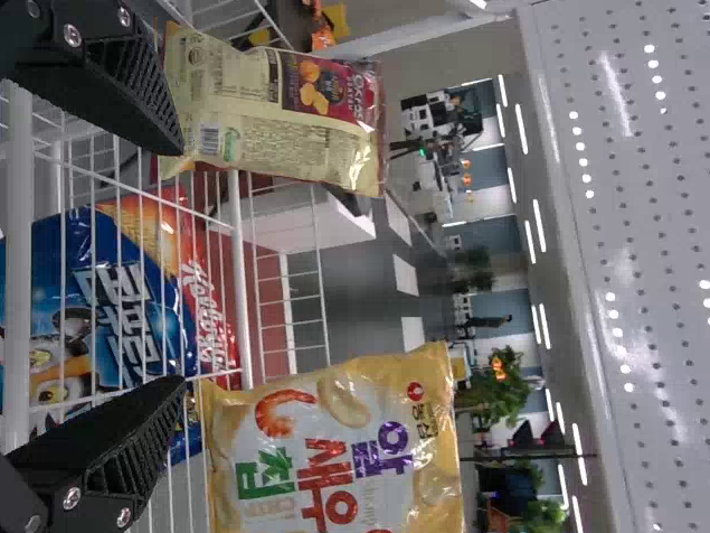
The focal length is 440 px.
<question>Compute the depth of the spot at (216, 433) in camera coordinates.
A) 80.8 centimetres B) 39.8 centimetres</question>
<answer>B</answer>
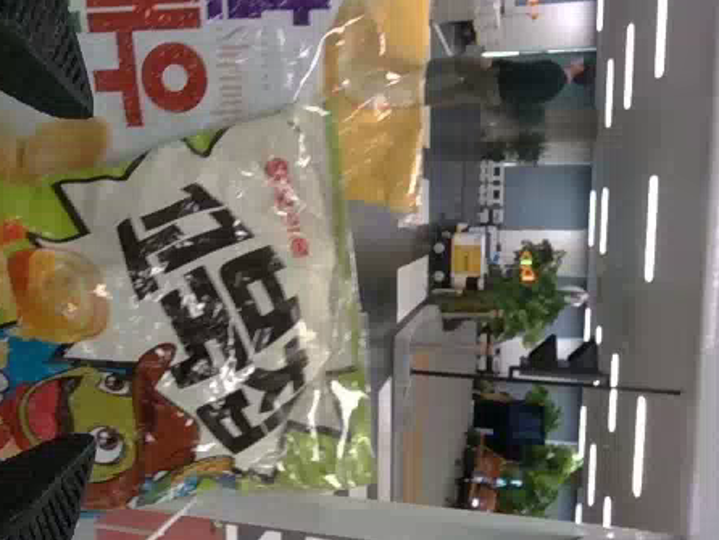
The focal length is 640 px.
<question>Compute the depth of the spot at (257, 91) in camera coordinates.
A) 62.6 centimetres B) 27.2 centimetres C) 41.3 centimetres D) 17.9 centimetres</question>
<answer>B</answer>
